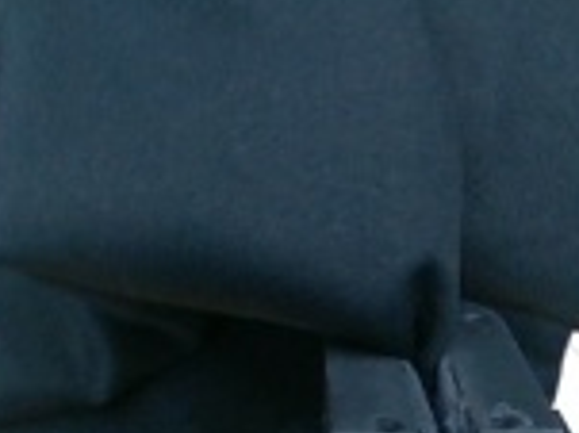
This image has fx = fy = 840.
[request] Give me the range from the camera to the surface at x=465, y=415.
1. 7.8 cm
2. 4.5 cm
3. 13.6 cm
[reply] 1. 7.8 cm
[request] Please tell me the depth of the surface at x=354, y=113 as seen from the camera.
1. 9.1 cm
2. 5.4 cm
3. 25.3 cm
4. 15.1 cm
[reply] 1. 9.1 cm
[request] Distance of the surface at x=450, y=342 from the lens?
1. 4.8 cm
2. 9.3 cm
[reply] 2. 9.3 cm
